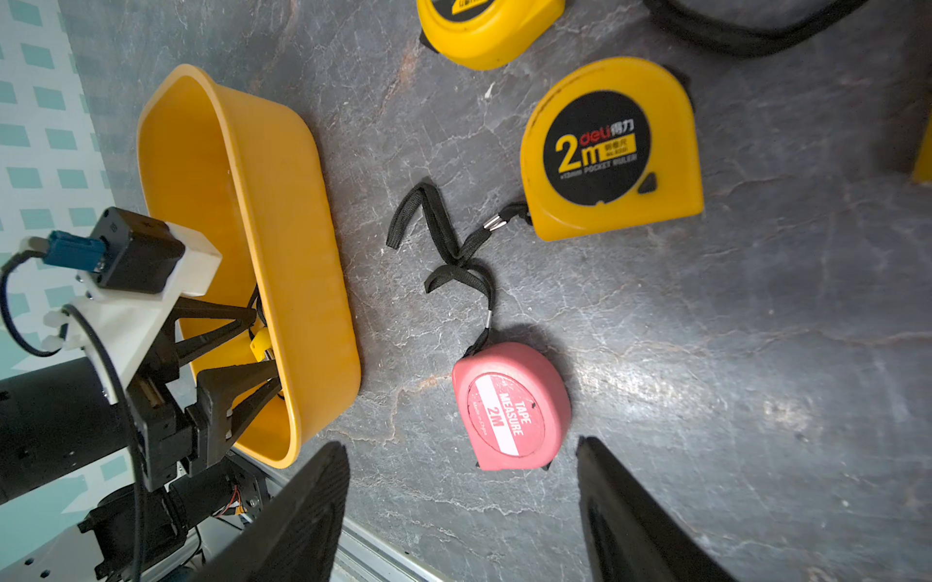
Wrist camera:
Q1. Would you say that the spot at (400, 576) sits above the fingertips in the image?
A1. No.

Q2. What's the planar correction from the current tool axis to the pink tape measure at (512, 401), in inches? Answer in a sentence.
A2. The alignment correction needed for the pink tape measure at (512, 401) in the tool frame is 1.0 inches right and 1.3 inches down.

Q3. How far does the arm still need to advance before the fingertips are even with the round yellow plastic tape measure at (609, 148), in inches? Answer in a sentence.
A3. Only counting the approach direction, the round yellow plastic tape measure at (609, 148) is forward of the fingertip plane by 2.2 inches.

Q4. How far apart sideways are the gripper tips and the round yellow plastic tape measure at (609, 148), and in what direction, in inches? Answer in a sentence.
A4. Compared with the fingertips, the round yellow plastic tape measure at (609, 148) sits off to the side by 2.0 inches right.

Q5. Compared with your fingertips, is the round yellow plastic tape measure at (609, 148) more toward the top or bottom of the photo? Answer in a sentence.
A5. The round yellow plastic tape measure at (609, 148) is closer to the top edge than the fingertips.

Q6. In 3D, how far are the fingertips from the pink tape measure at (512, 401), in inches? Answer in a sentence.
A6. Right now, the pink tape measure at (512, 401) is 2.8 inches from the gripper tips.

